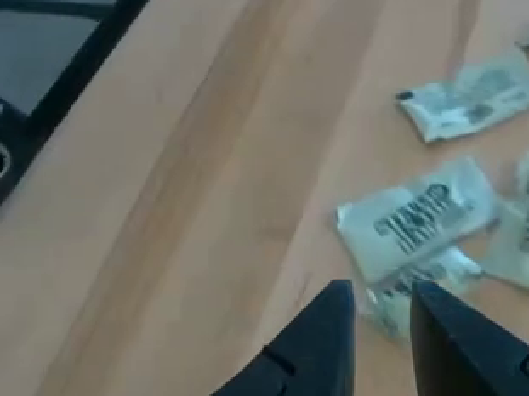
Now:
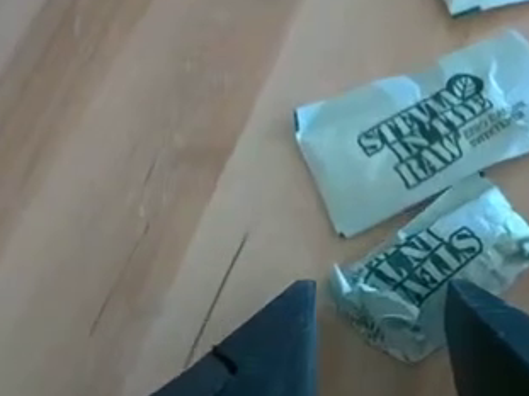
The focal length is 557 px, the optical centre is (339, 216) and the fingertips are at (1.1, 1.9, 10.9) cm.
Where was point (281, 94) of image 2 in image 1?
[323, 196]
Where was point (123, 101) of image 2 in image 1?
[224, 201]
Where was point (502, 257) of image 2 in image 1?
[457, 278]
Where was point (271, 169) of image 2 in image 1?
[320, 242]
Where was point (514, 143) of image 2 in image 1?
[468, 225]
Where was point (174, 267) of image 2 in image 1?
[264, 301]
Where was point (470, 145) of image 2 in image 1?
[442, 227]
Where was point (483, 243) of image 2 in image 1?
[447, 271]
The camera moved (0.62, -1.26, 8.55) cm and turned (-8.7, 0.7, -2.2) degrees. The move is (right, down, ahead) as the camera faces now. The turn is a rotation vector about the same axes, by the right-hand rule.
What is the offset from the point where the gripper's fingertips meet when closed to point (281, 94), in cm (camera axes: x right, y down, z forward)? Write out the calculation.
Same point in image 1: (323, 196)
Lens distortion: small
Corrected for the turn = (323, 196) rotated by (8.7, -0.7, 2.2) degrees = (318, 109)
Disparity in x = 318 - 281 = 37 px
Pixels from centre = 318 - 339 = -21 px
Depth = (focal length · move right - pixels from centre · move ahead) / disparity = (557 · 0.62 - (-21) · 8.55) / 37 = (345.34 - (-179.55)) / 37 = 524.89 / 37 = 14.2 cm
Right of the camera = (x - centre x) · depth / focal length = (281 - 339) · 14.2 / 557 = -1.5 cm
Down from the camera = (y - centre y) · depth / focal length = (94 - 216) · 14.2 / 557 = -3.1 cm
From the fingertips = (right, down, depth) - fingertips = (-1.5, -3.1, 14.2) - (1.1, 1.9, 10.9) = (-2.6, -5.0, 3.3) cm
Between the fingers? no
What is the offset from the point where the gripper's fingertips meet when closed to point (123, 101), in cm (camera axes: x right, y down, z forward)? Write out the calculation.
Same point in image 1: (224, 201)
Lens distortion: small
Corrected for the turn = (224, 201) rotated by (8.7, -0.7, 2.2) degrees = (217, 111)
Disparity in x = 217 - 123 = 94 px
Pixels from centre = 217 - 339 = -122 px
Depth = (focal length · move right - pixels from centre · move ahead) / disparity = (557 · 0.62 - (-122) · 8.55) / 94 = (345.34 - (-1043.1)) / 94 = 1388.44 / 94 = 14.8 cm
Right of the camera = (x - centre x) · depth / focal length = (123 - 339) · 14.8 / 557 = -5.7 cm
Down from the camera = (y - centre y) · depth / focal length = (101 - 216) · 14.8 / 557 = -3.1 cm
From the fingertips = (right, down, depth) - fingertips = (-5.7, -3.1, 14.8) - (1.1, 1.9, 10.9) = (-6.8, -5.0, 3.9) cm
Between the fingers? no
